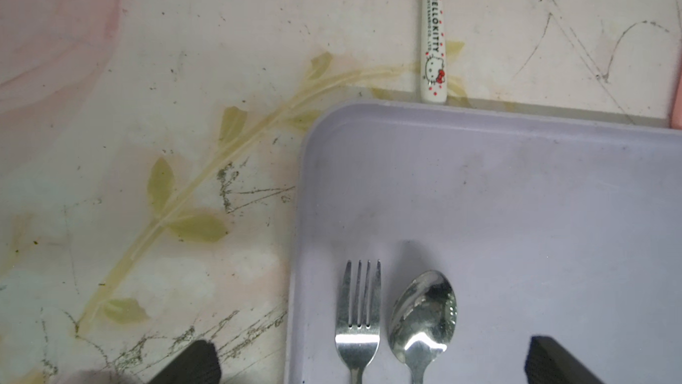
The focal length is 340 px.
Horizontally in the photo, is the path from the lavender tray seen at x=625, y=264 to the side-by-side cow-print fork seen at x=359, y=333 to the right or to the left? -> left
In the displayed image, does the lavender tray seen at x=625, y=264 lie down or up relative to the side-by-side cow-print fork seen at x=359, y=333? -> up
